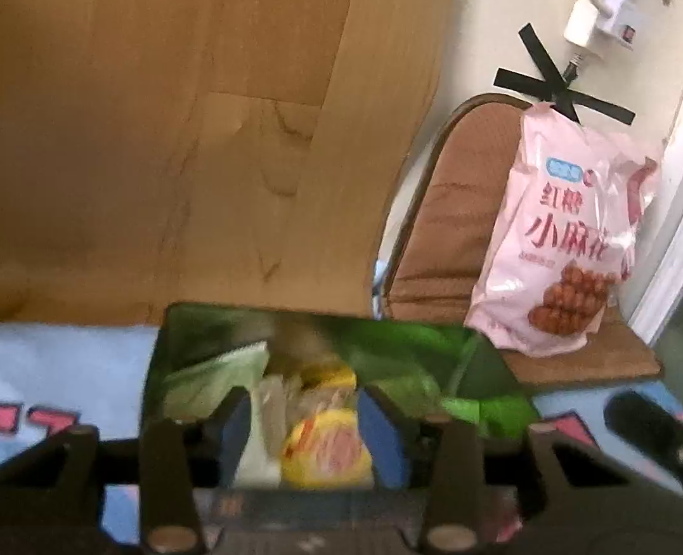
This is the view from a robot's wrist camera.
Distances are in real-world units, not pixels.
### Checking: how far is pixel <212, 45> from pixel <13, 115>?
15.3 cm.

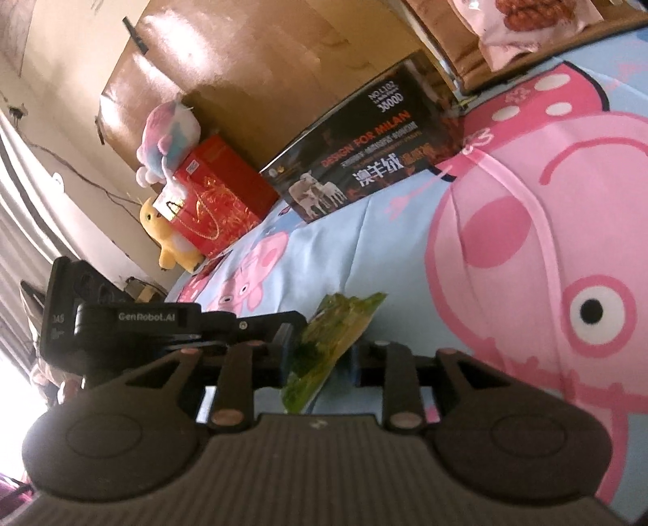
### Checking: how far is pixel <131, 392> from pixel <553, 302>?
13.8 cm.

